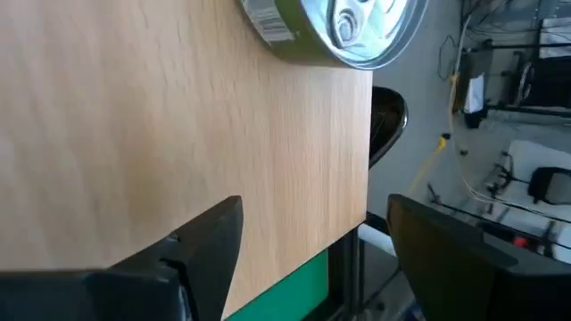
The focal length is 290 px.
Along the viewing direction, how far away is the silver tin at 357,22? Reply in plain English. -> About 10.9 centimeters.
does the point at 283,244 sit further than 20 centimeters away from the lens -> No
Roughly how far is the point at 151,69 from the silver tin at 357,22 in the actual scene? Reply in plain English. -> Best guess: 7.6 centimeters.
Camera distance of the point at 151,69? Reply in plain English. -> Estimated at 9.5 centimeters.
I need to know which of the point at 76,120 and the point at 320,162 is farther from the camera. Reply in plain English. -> the point at 320,162
